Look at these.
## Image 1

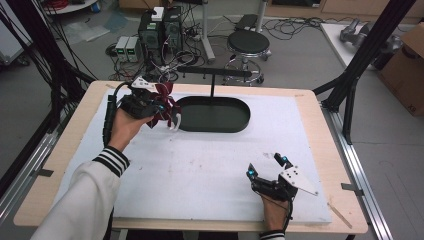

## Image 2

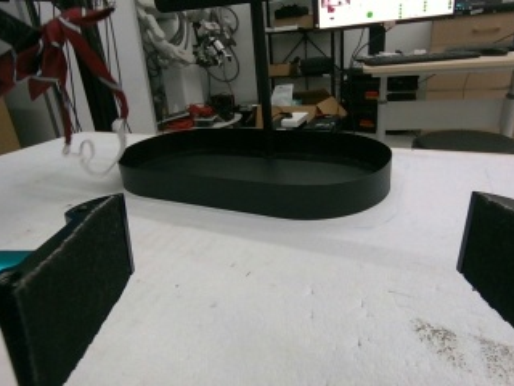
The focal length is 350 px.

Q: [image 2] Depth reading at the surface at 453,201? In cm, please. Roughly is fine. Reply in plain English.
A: The distance between the lens and the surface at 453,201 is 29 cm.
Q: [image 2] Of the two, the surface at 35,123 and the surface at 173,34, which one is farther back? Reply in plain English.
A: Between the surface at 35,123 and the surface at 173,34, the object deeper in the scene is the surface at 173,34.
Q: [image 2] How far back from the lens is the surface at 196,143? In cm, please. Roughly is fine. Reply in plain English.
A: The estimated depth of the surface at 196,143 from the camera is 47 cm.
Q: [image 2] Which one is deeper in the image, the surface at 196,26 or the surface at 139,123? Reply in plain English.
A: From the camera's viewpoint, the farther of the surface at 139,123 and the surface at 196,26 is the surface at 196,26.
